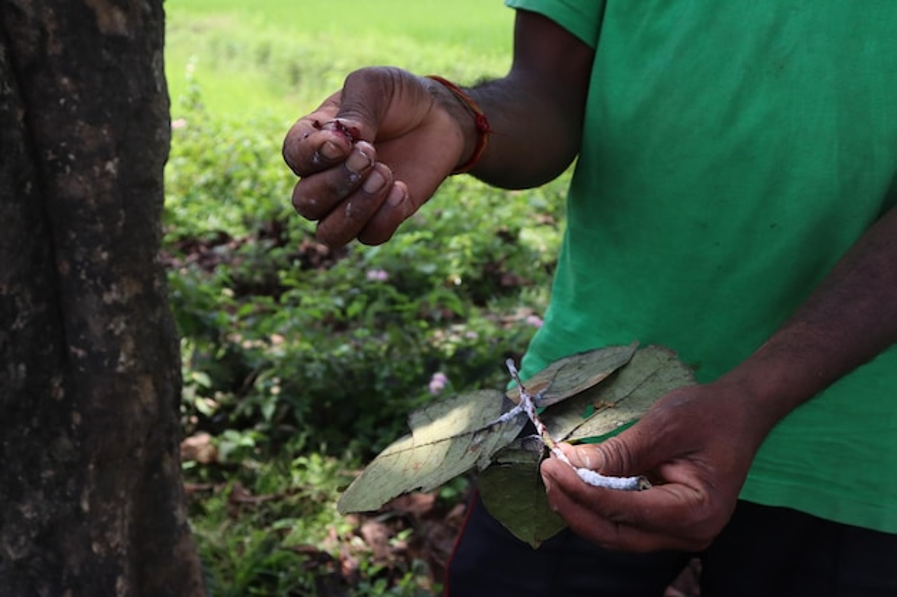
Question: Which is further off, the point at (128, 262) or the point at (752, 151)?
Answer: the point at (128, 262)

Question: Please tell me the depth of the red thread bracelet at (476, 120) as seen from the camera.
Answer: 1089 millimetres

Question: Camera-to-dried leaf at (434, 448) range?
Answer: 1001 millimetres

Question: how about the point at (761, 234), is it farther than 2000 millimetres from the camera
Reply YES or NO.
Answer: NO

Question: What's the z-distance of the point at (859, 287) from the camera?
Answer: 1037 millimetres

